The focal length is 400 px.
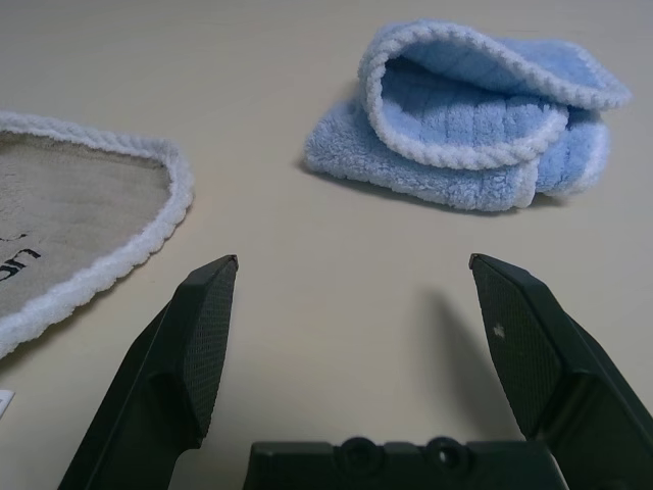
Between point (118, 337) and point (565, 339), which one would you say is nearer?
point (565, 339)

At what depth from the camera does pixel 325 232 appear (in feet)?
0.607

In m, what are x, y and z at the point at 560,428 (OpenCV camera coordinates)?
(0.051, 0.039, 0.084)

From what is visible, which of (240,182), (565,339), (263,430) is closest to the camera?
(565,339)

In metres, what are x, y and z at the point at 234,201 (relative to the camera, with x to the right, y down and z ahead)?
(-0.043, -0.021, 0.199)

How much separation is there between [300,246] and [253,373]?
6.0cm

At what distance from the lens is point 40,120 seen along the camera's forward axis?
0.719 feet

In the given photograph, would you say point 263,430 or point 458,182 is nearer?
point 263,430

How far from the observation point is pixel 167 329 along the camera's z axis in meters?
0.089

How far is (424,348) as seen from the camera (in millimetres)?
147

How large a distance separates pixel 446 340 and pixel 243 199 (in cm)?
11.5

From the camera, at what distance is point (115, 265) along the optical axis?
162 mm

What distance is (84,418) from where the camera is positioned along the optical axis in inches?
5.29

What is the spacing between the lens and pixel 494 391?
0.136 metres

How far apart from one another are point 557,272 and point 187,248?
0.159m

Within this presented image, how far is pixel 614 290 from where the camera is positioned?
159mm

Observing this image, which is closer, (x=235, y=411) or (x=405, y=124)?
(x=235, y=411)

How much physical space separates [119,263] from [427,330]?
0.411 ft

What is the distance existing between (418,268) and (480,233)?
0.119ft

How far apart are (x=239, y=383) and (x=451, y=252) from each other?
0.337 ft

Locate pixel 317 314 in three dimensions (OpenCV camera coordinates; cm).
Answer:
(-0.1, 2.7, 15.7)

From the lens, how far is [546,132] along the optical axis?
0.163 m

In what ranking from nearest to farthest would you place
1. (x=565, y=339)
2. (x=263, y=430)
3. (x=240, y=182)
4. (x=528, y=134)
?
(x=565, y=339)
(x=263, y=430)
(x=528, y=134)
(x=240, y=182)
